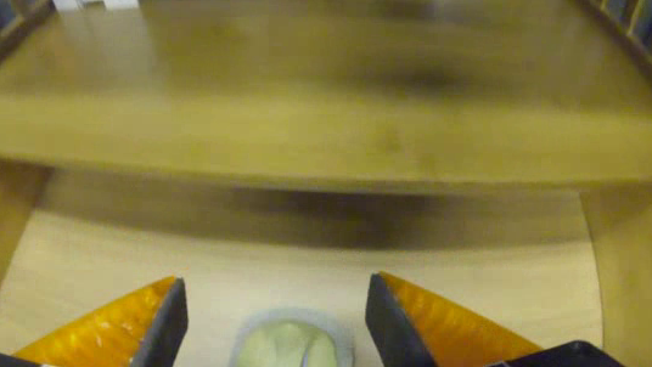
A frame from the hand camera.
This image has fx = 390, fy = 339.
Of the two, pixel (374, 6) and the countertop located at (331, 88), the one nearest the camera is the countertop located at (331, 88).
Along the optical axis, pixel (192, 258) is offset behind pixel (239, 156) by eight centimetres.
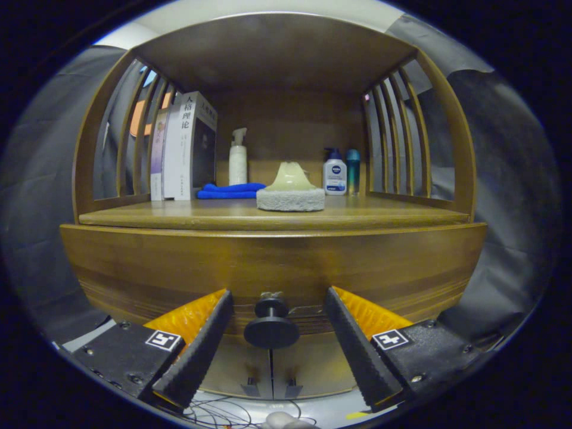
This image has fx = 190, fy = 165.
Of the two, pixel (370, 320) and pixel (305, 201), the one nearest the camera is pixel (370, 320).
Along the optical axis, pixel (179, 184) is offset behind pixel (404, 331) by twenty-nine centimetres.
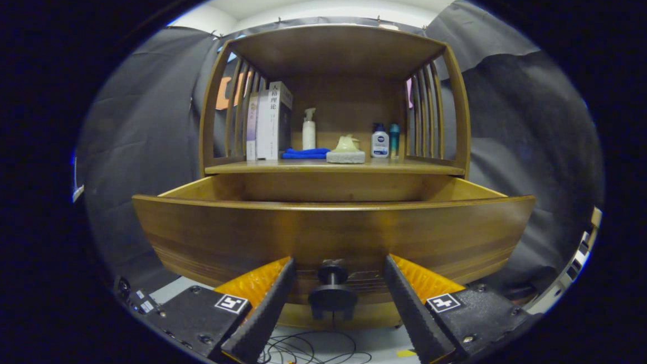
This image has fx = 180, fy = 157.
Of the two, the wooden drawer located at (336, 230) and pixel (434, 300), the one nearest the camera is pixel (434, 300).
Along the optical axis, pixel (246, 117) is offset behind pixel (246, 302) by forty-four centimetres.
